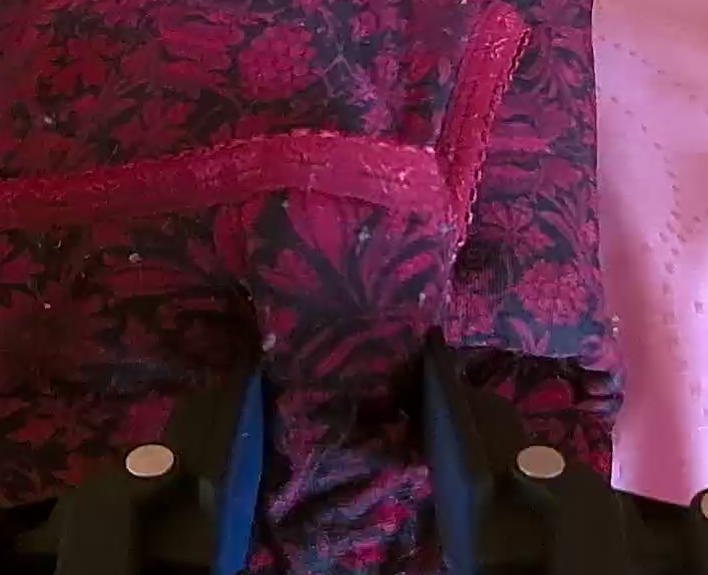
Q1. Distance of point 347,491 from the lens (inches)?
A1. ~4.1 inches

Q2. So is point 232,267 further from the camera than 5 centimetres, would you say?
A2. yes

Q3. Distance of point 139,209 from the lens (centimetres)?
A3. ~12.5 centimetres

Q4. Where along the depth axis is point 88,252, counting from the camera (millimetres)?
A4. ~127 millimetres

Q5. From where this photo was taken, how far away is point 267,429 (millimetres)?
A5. ~105 millimetres

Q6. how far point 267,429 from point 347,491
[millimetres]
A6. ~18 millimetres

